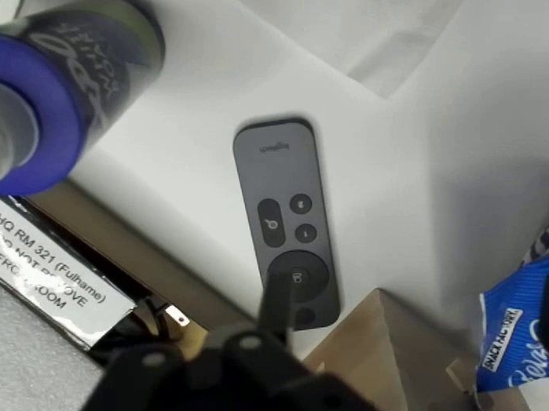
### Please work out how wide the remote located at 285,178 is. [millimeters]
A grasp on the remote located at 285,178 requires a jaw opening of about 46 millimeters.

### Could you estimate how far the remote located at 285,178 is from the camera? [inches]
Relative to the camera, the remote located at 285,178 sits at a depth of 12.9 inches.

